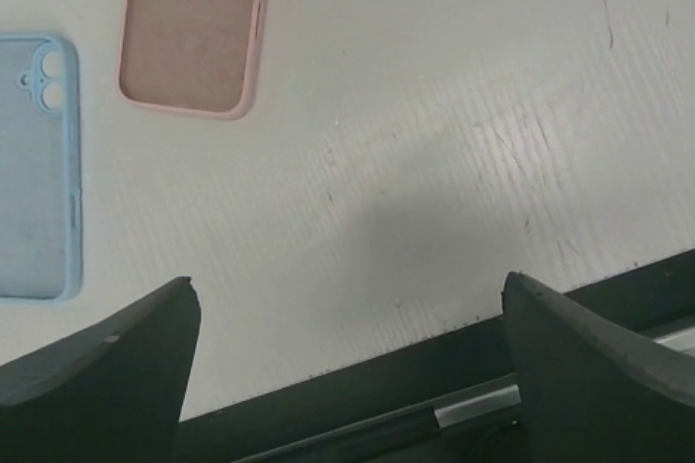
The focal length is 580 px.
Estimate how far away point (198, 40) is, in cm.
30.4
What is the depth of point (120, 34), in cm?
31.3
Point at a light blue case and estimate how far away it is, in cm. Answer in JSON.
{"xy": [14, 83], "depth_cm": 32.4}
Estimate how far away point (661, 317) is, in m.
0.290
